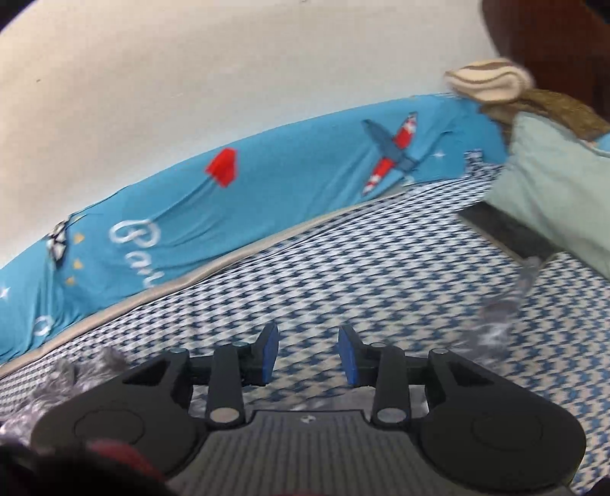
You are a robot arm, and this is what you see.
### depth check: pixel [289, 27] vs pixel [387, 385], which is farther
Pixel [289, 27]

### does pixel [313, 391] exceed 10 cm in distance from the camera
Yes

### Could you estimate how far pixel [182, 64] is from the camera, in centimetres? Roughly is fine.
37 cm

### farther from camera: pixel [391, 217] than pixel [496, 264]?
Yes

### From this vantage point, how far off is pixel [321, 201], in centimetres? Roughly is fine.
47 cm

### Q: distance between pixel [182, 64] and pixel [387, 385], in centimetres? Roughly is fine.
54 cm

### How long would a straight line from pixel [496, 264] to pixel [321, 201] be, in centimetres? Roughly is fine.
29 cm

